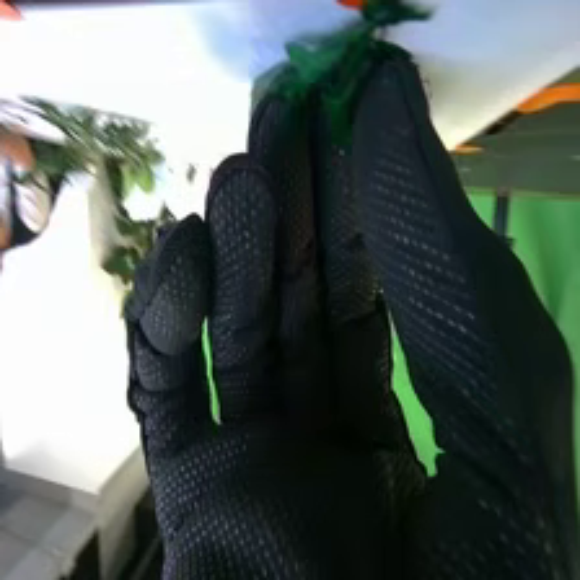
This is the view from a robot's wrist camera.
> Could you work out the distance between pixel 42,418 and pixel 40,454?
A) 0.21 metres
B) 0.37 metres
A)
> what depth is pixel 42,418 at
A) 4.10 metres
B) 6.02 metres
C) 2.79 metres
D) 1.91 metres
C)
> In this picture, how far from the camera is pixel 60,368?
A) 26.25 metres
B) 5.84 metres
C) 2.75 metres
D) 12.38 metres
C)
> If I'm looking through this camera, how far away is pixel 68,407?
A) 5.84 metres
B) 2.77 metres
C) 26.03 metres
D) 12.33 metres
B)
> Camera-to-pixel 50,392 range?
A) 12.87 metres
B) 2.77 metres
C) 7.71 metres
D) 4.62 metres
B)
